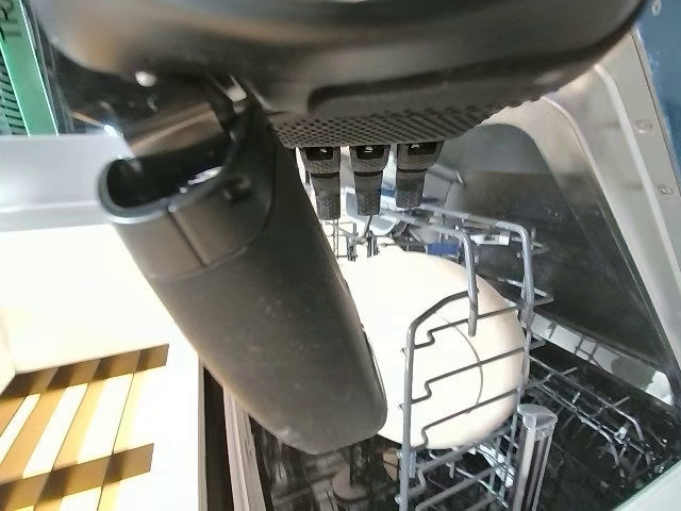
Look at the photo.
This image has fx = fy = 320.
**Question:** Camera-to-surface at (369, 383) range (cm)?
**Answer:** 8.7cm

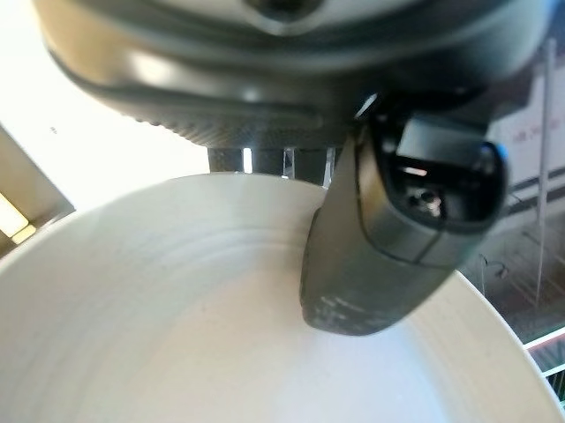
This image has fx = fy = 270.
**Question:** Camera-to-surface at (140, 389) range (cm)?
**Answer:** 8.8cm

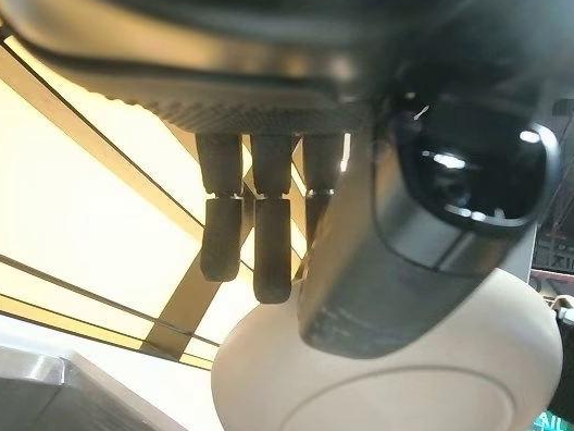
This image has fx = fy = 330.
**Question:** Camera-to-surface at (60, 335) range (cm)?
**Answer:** 53.9cm

